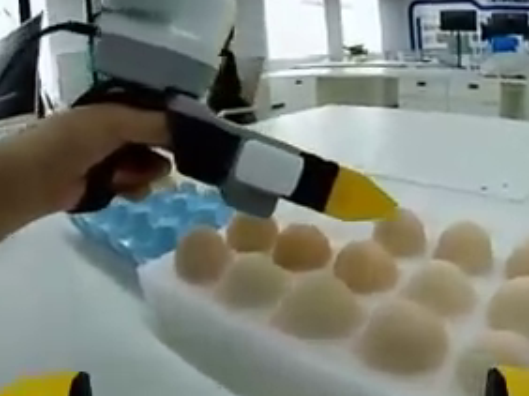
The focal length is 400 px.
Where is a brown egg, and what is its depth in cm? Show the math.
Pixel: (301, 250)
Edges: (272, 247), (331, 247)
Apparent size = 331 - 272 = 59 px
Real size ≈ 4.3 cm
Distance from the camera = focal length × real size / apparent size = 400 × 4.3 / 59 = 29.2 cm
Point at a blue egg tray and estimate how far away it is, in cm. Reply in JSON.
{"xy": [141, 231], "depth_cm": 36.9}
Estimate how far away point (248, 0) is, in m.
4.420
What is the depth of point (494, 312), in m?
0.191
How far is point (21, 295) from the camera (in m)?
0.312
